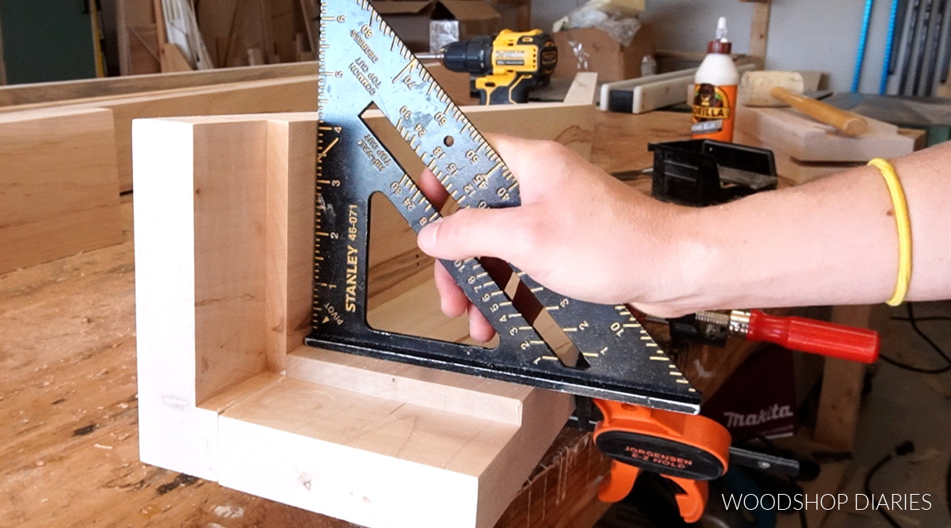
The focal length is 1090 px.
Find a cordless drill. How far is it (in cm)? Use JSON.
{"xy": [503, 63], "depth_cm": 172.1}
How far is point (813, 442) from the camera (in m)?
1.808
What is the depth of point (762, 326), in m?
0.991
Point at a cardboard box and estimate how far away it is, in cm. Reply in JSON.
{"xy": [602, 53], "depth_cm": 260.0}
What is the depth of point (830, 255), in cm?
86.5
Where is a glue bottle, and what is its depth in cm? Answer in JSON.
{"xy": [715, 90], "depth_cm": 163.3}
